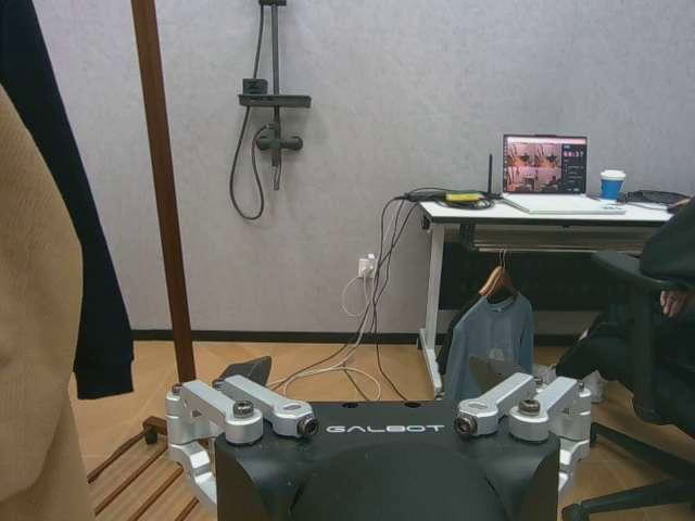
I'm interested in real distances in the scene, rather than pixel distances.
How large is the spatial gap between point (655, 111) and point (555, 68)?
46.7cm

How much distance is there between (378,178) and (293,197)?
1.224 ft

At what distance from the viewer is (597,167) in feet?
5.978

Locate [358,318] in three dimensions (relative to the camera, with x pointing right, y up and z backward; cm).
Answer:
(4.0, -25.0, -202.5)

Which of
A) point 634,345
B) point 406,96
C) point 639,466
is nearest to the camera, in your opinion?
point 634,345

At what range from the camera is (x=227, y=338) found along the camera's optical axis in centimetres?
204.4

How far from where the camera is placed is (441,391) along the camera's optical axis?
1.585m

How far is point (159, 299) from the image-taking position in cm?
198.6

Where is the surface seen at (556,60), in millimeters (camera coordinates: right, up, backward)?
(823, 822, -1692)

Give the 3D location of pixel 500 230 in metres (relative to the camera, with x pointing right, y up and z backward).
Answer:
(0.536, 0.126, -1.530)

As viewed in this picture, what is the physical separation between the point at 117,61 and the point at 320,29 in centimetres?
81.8

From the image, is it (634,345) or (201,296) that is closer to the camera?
(634,345)

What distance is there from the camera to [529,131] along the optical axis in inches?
69.91

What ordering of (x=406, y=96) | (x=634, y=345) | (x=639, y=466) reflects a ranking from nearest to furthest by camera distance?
1. (x=634, y=345)
2. (x=639, y=466)
3. (x=406, y=96)

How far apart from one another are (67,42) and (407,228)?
1.555 meters

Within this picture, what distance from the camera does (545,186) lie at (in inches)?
64.43

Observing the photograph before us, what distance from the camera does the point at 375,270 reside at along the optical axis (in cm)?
194.6

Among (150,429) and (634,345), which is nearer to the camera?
(634,345)

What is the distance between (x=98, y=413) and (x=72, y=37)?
57.09 inches

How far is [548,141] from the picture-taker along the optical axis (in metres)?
1.624

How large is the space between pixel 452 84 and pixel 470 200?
54.2cm

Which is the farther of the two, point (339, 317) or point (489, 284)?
point (339, 317)

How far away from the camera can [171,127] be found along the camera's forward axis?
69.01 inches
